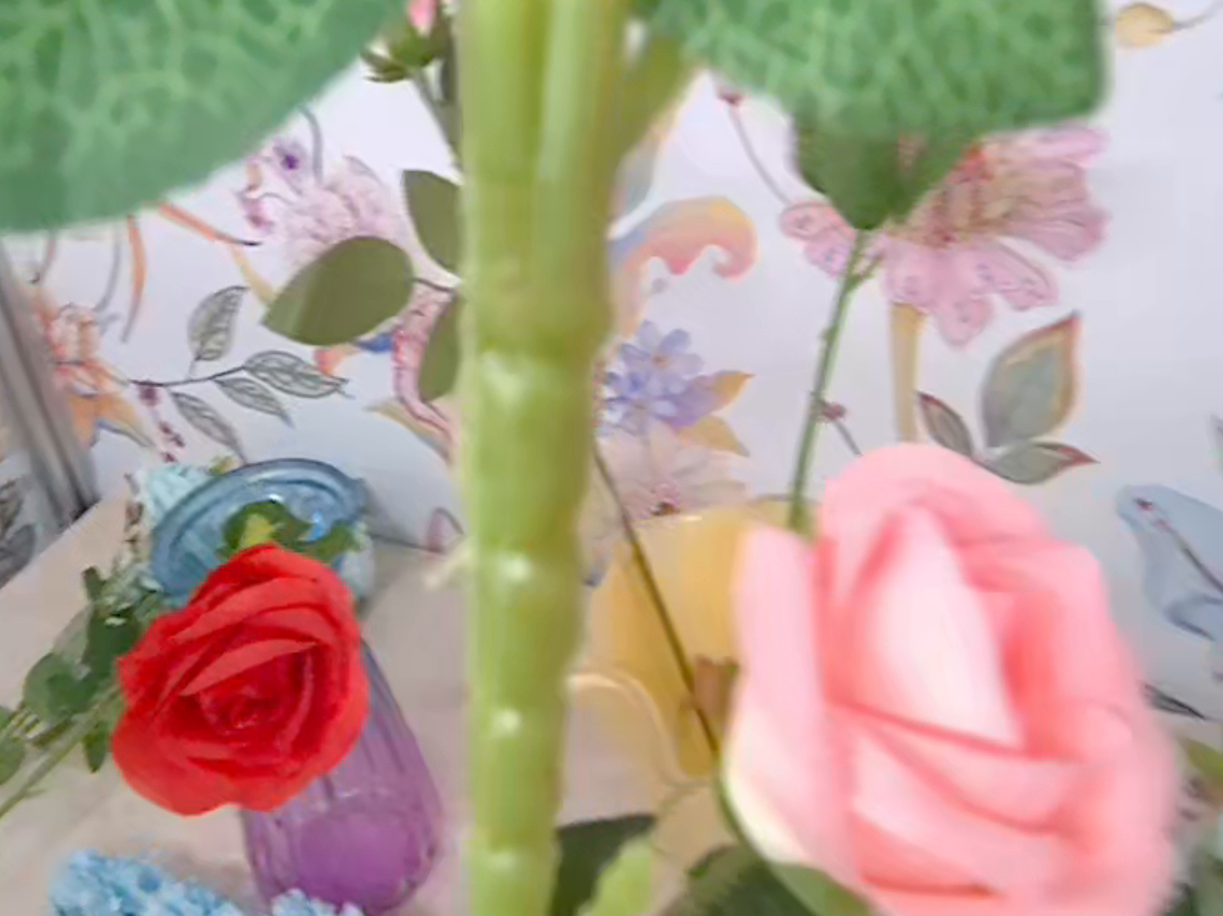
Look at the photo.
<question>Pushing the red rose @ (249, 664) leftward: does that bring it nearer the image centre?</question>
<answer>no</answer>
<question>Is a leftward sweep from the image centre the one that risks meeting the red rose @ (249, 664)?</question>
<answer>yes</answer>
